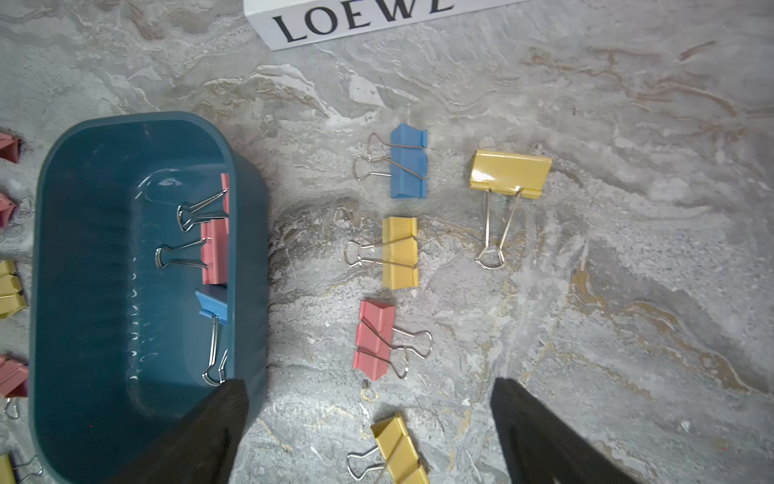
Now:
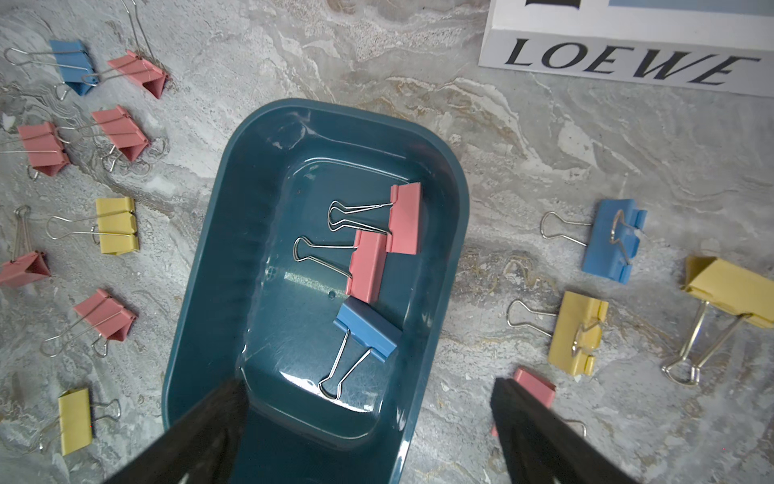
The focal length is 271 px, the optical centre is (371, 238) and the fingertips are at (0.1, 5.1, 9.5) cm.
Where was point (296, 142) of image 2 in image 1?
[123, 162]
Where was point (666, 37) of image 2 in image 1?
out of view
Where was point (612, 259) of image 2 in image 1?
[400, 179]
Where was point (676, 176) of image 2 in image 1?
[446, 94]
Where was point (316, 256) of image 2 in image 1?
[176, 258]
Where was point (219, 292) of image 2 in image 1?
[77, 319]
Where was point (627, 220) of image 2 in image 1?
[403, 142]
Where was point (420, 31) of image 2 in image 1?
[220, 36]
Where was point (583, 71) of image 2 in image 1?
[349, 29]
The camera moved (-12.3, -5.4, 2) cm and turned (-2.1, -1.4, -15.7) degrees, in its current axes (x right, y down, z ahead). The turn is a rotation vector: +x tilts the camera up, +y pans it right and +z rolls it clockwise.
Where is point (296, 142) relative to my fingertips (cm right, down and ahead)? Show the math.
In image 1: (123, 162)
Lens distortion: small
With the camera's turn undone = (123, 162) rotated by (2.1, 1.4, 15.7) degrees = (162, 90)
Shift in x = 162 - 296 = -134 px
Pixels from centre = 162 - 371 = -209 px
Depth = (focal length × move right - pixels from centre × move ahead) / shift = (271 × (-12.3) - (-209) × 2) / (-134) = (-3333.3 - (-418)) / (-134) = -2915.3 / (-134) = 21.8 cm
Right of the camera ≈ -6.0 cm
Down from the camera ≈ -7.2 cm
Offset = (right, down, depth) - fingertips = (-6.0, -7.2, 21.8) - (0.1, 5.1, 9.5) = (-6.1, -12.3, 12.3) cm
Between the fingers? no
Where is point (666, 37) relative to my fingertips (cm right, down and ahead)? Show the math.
In image 1: out of view, so can't triangulate
Estimated depth ≈ 16.2 cm
Right of the camera ≈ 17.7 cm
Down from the camera ≈ -11.2 cm
Offset = (right, down, depth) - fingertips = (17.7, -11.2, 16.2) - (0.1, 5.1, 9.5) = (17.6, -16.3, 6.7) cm
Between the fingers? no
